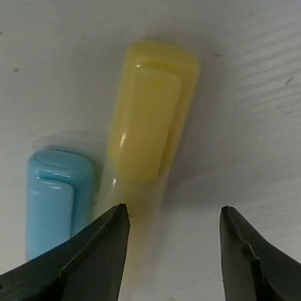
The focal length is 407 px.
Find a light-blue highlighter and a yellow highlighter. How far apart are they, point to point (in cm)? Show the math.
Light-blue highlighter: at (57, 200), depth ≈ 14.9 cm
Yellow highlighter: at (150, 113), depth ≈ 13.3 cm
Gap in the image plane ≈ 4.7 cm
Depth gap = 14.9 - 13.3 = 1.6 cm
Total distance = √(gap in the image plane² + depth gap²) = √(4.7² + 1.6²) = 5.0 cm
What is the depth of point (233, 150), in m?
0.155
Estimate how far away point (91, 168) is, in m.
0.151
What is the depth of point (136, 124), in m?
0.134
